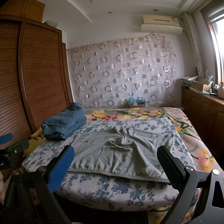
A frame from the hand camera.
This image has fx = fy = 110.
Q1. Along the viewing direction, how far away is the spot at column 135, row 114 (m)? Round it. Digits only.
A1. 1.5

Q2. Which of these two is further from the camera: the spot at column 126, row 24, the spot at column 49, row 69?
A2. spot at column 126, row 24

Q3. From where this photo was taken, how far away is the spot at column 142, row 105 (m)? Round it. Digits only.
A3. 2.2

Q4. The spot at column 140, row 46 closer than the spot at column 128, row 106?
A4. Yes.

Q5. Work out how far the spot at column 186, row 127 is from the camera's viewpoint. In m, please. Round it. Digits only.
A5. 0.9

